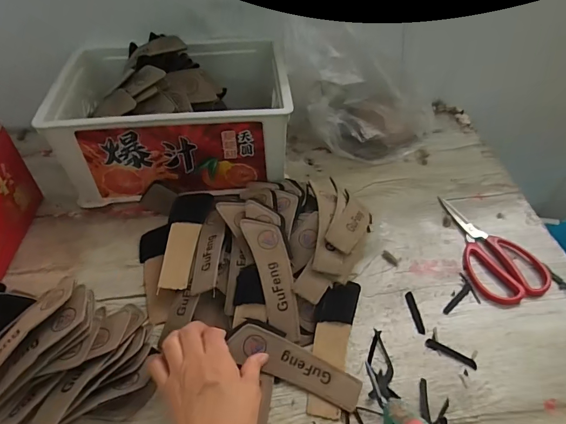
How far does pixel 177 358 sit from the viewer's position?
380 millimetres

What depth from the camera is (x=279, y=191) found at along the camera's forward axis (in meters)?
0.573

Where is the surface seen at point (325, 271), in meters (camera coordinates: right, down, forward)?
(0.051, 0.072, 0.478)

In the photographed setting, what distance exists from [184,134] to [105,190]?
0.562 ft

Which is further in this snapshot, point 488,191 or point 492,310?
point 488,191

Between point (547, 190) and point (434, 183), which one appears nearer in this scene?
point (434, 183)

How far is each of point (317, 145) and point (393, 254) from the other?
10.49 inches

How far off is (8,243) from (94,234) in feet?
0.354

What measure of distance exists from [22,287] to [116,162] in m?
0.207

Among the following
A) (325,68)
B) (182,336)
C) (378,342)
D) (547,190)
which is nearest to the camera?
(182,336)

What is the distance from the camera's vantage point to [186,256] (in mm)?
518

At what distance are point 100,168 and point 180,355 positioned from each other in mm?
333

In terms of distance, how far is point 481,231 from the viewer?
1.899 feet

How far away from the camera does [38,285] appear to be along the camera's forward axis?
0.525 metres

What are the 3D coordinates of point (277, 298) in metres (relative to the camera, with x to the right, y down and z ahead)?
(-0.006, 0.102, 0.467)

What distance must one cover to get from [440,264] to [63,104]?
0.583 meters

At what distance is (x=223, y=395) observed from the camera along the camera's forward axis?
0.357 metres

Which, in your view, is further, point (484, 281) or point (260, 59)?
point (260, 59)

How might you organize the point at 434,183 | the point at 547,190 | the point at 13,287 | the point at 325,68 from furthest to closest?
the point at 547,190, the point at 434,183, the point at 325,68, the point at 13,287

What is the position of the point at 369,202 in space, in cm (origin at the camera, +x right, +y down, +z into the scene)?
(13.7, -1.5, 62.8)

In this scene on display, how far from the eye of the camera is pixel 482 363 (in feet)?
1.480

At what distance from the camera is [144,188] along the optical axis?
24.15 inches

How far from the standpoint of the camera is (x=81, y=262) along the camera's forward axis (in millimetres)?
553
